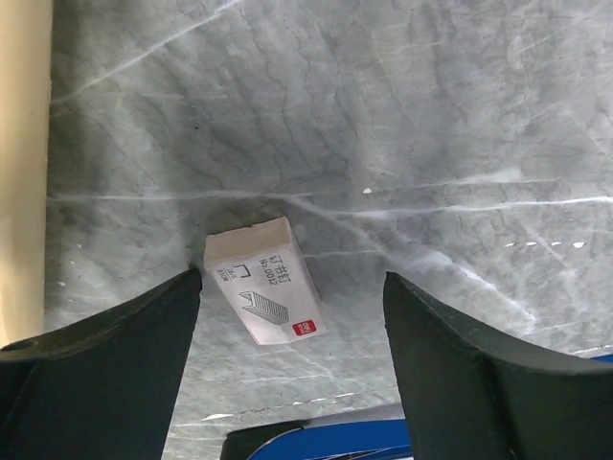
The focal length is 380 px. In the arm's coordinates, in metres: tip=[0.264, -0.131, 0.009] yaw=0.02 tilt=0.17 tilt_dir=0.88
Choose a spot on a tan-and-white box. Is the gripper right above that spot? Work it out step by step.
Tan-and-white box: pixel (254, 263)
Spot straight below the gripper: (290, 276)
Error right in the image ~ -0.012 m
Error up in the image ~ 0.022 m
Image right, in the arm's axes = (cos(yaw), sin(yaw)) = (cos(0.02), sin(0.02)) = (1.000, 0.020)
Image up, in the arm's axes = (-sin(yaw), cos(yaw)) = (-0.020, 1.000)
Move = error right * image right + error up * image up = -0.012 * (1.000, 0.020) + 0.022 * (-0.020, 1.000) = (-0.012, 0.022) m
Goal = tip + move = (0.264, -0.131) + (-0.012, 0.022) = (0.252, -0.109) m
Length of the move = sqrt((-0.012)**2 + 0.022**2) = 0.025 m
Lined up (within 0.02 m)? 0.025 >= 0.02, so no
